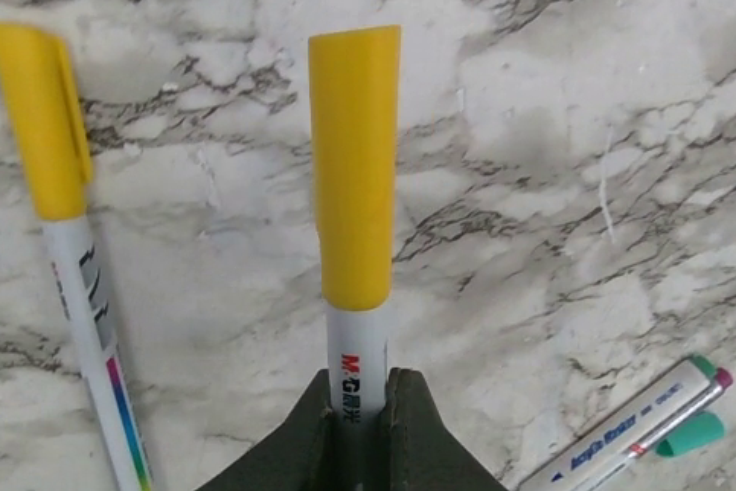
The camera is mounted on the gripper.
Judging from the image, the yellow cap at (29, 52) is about 41 millimetres long.
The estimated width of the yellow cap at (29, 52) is 14 millimetres.
